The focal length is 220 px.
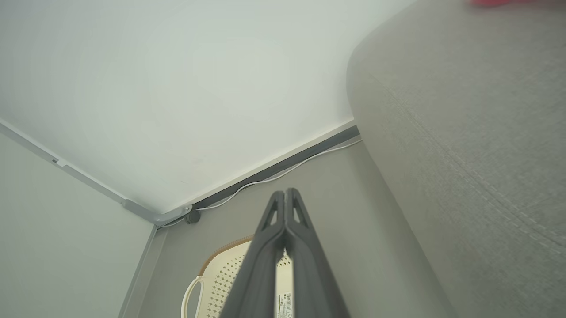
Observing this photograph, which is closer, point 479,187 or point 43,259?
point 479,187

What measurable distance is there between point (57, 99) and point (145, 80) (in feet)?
0.933

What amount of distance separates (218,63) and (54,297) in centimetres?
82.3

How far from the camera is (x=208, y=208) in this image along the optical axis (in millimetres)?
969

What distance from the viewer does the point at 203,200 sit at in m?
0.959

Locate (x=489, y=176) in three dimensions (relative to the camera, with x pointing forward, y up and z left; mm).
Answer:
(162, 0, -160)

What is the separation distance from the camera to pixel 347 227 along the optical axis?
569 mm

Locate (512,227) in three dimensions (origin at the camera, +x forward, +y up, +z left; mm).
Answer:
(143, -36, -160)

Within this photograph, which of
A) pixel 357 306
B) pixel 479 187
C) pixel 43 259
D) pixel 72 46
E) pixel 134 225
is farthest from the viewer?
pixel 134 225

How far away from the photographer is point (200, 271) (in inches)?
20.64

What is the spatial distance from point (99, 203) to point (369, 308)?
3.164 ft

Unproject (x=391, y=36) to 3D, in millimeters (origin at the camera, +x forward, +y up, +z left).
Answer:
(346, 227, -177)

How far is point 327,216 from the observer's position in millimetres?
622

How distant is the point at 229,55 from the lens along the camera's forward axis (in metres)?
0.572

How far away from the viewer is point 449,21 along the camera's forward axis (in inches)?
10.47

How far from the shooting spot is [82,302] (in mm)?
649

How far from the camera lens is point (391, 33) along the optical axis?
1.152 feet

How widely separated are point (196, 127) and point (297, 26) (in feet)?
1.404

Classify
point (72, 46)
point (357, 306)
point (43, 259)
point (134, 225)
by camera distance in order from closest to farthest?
point (357, 306)
point (72, 46)
point (43, 259)
point (134, 225)

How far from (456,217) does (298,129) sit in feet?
1.987

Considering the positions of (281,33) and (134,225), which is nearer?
(281,33)

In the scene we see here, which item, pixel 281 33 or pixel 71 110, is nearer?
pixel 281 33

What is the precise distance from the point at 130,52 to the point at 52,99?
1.009ft
